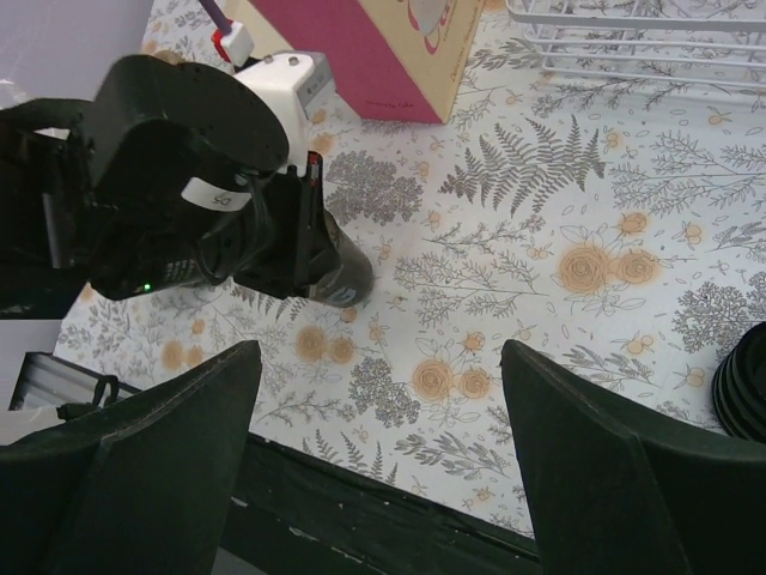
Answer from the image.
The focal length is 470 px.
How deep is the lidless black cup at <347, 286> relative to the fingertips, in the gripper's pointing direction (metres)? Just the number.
0.208
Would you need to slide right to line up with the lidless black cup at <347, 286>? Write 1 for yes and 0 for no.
0
